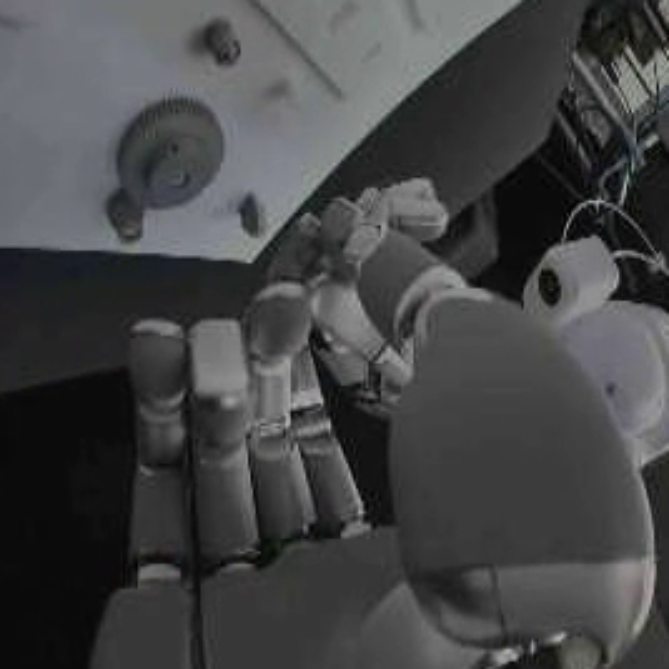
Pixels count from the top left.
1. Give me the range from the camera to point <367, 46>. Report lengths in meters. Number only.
0.181
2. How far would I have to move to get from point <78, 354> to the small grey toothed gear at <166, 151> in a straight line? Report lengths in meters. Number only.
0.234
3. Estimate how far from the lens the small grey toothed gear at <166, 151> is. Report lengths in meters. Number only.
0.155
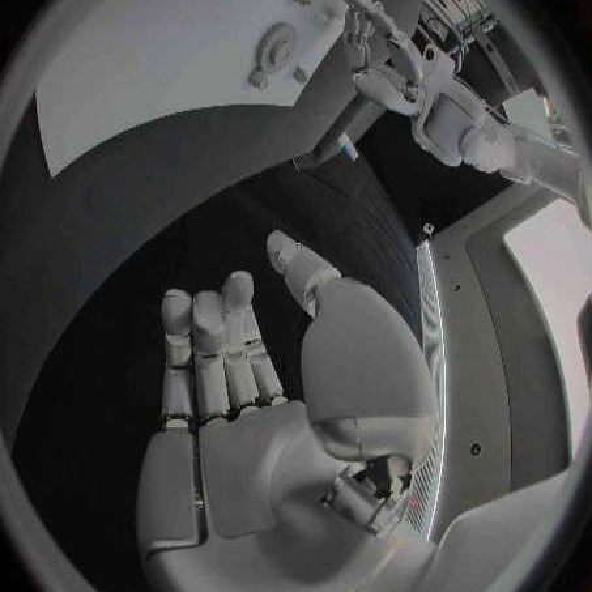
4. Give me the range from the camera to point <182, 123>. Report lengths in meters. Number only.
0.141
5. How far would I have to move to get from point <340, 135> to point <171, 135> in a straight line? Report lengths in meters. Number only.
1.159
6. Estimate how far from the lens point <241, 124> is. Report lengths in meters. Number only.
0.236
